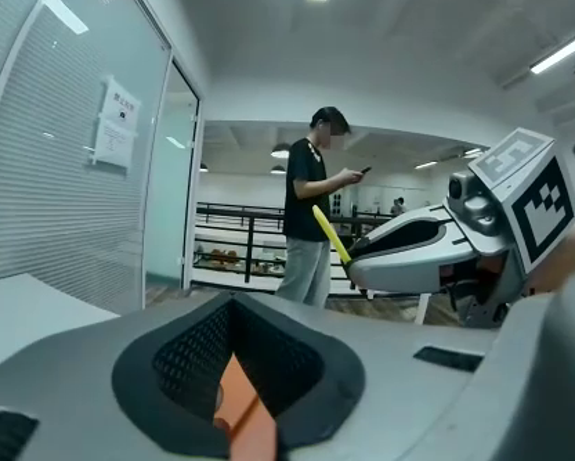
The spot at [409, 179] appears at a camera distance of 4.385 m.
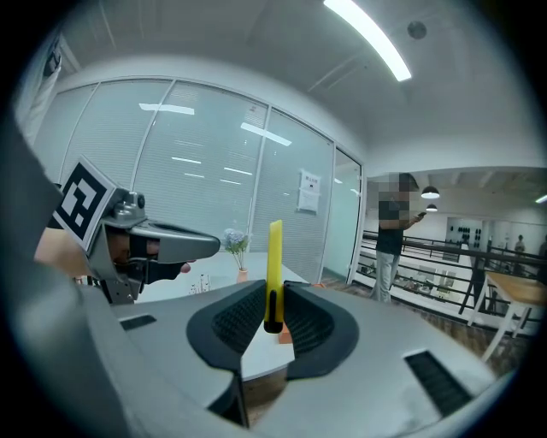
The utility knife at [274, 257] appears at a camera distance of 0.119 m.
